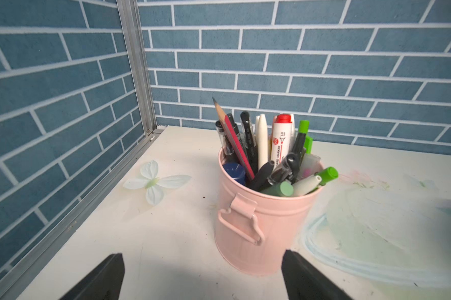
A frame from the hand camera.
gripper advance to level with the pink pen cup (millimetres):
37
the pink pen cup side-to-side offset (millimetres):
right by 45
